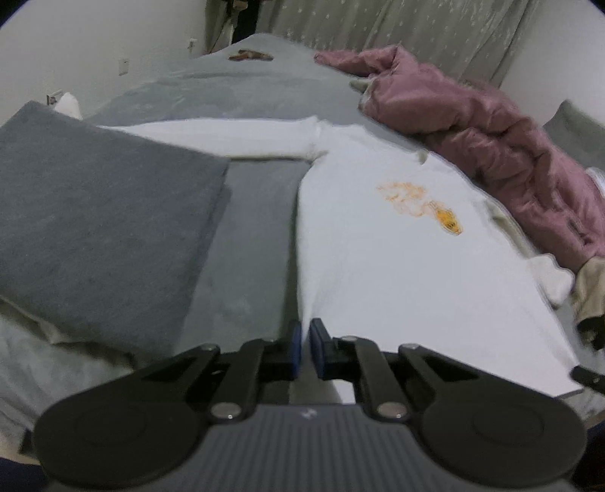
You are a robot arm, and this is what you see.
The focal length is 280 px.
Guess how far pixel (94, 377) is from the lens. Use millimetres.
Somewhere near 116 mm.

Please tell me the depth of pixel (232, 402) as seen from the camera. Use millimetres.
Maybe 62 mm.

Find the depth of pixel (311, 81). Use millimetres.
688 mm or so.

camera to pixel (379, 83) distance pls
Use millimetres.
I'd say 621 mm.

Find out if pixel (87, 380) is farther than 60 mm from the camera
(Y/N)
Y

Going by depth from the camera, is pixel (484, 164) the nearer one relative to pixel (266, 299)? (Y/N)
N

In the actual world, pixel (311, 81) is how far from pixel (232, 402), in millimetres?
About 829 mm apart.

